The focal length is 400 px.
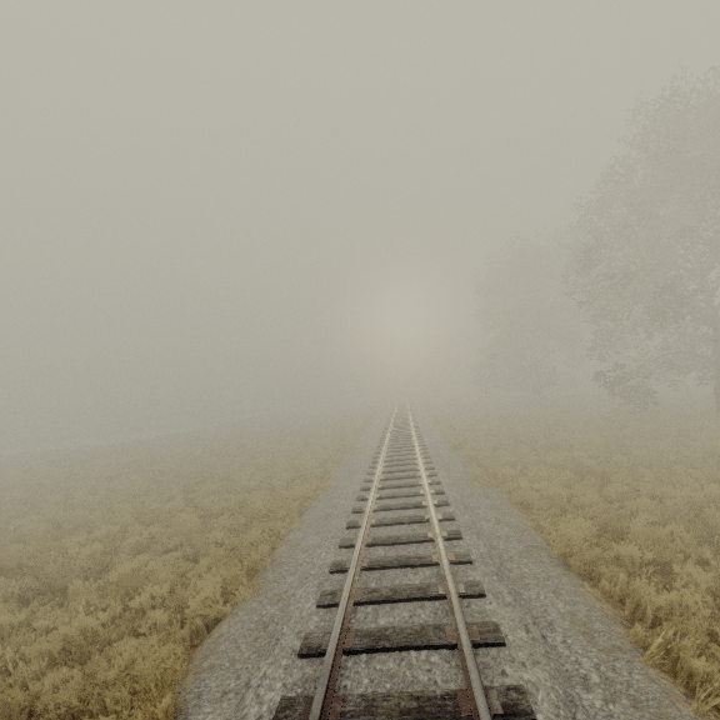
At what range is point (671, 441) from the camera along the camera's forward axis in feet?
53.4

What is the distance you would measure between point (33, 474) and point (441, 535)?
100 feet

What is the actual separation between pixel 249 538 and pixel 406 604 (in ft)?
16.8

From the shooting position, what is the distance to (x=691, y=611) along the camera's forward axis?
5302 mm

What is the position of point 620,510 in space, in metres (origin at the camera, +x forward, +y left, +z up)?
(9.23, -6.18, -3.60)

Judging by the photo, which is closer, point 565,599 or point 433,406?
point 565,599

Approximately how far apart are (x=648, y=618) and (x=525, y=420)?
73.9 feet

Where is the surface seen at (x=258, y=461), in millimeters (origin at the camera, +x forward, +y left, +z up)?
(22003, 5565, -5670)

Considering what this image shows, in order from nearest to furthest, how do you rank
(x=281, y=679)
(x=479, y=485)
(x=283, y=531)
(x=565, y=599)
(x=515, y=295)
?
(x=281, y=679) < (x=565, y=599) < (x=283, y=531) < (x=479, y=485) < (x=515, y=295)

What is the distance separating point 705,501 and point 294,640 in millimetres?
9995

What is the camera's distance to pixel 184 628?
6.54 metres

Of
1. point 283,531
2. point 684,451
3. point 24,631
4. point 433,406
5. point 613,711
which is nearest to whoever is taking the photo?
point 613,711

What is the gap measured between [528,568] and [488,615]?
1.86 meters

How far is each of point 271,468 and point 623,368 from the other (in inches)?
866

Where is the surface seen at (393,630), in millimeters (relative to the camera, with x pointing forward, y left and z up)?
(5051, -431, -3492)

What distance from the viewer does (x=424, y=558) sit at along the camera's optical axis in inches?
277

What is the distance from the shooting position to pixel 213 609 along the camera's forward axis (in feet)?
22.3

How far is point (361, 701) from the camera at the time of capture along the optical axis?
13.0 ft

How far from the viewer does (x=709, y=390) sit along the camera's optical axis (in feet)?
108

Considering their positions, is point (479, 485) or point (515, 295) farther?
point (515, 295)

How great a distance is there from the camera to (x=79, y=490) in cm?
1818

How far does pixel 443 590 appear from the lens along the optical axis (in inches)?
231
